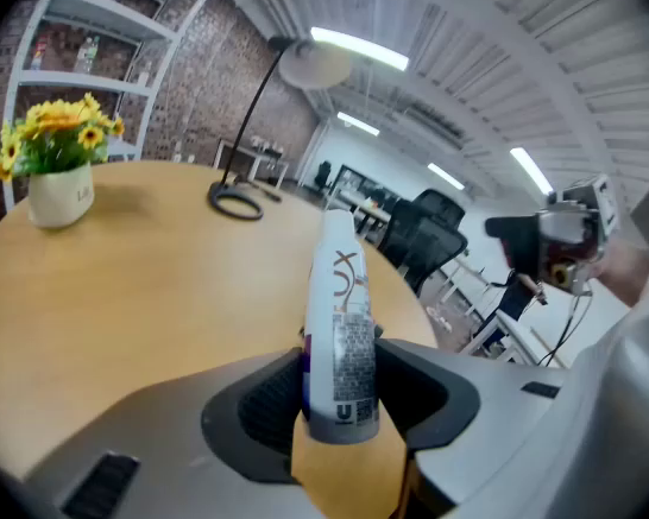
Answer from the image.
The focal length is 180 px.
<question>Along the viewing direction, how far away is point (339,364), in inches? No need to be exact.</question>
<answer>About 3 in</answer>
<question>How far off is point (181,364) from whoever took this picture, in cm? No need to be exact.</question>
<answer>About 13 cm</answer>
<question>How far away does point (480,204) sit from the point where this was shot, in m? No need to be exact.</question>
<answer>About 4.11 m</answer>
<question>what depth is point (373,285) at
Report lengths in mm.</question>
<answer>About 444 mm</answer>
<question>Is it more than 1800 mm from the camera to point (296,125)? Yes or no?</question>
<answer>Yes</answer>
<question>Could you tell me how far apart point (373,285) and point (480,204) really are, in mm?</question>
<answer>About 6051 mm</answer>
